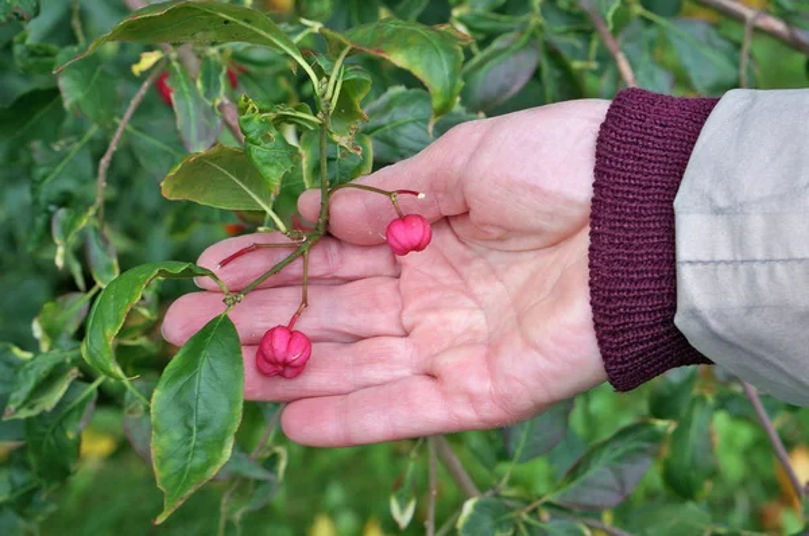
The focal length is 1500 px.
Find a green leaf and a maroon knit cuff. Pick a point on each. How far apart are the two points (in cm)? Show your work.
Green leaf: pixel (196, 411), depth: about 50.1 cm
Maroon knit cuff: pixel (641, 232), depth: about 55.2 cm
Gap in the image plane: about 16.9 cm
Depth gap = 55.2 - 50.1 = 5.1 cm
Total distance = sqrt(gap in the image plane^2 + depth gap^2) = sqrt(16.9^2 + 5.1^2) = 17.7 cm
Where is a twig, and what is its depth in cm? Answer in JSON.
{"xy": [117, 139], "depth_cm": 57.1}
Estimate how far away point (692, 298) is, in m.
0.534
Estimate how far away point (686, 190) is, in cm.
54.0
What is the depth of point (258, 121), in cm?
49.8
